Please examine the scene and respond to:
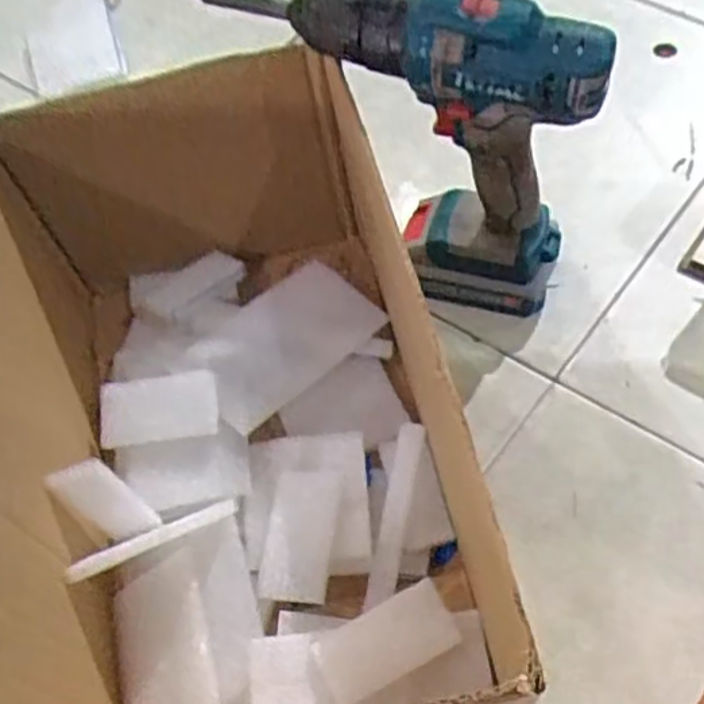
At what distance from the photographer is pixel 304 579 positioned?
1.550 feet

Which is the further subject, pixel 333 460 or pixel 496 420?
pixel 496 420

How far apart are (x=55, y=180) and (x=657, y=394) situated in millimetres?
427

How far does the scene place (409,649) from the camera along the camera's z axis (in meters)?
0.445

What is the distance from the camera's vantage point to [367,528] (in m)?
0.492

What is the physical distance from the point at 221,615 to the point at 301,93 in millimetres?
329

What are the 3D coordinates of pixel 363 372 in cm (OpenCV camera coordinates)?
(0.9, 1.6, 57.1)

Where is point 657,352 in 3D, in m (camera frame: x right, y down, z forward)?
(0.223, 0.000, 0.574)

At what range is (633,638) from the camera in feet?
1.504

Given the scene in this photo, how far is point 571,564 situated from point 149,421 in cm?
28.5

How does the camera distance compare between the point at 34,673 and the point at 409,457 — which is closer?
the point at 34,673

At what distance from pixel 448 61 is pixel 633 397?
0.251 m

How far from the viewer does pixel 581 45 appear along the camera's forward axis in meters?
0.450

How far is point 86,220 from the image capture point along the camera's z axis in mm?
603

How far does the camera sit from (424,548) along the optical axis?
49.5cm

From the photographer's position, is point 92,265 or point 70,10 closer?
point 92,265

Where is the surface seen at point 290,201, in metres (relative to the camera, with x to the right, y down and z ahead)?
(-0.042, -0.105, 0.622)

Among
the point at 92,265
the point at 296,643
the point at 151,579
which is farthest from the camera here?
the point at 92,265

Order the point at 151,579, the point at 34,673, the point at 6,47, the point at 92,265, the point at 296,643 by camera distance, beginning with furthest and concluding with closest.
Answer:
the point at 6,47, the point at 92,265, the point at 151,579, the point at 296,643, the point at 34,673

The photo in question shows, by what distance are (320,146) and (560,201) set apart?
199 mm

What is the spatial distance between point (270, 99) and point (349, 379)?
18.2 centimetres

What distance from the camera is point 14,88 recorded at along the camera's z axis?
2.710 feet

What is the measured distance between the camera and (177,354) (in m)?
0.576
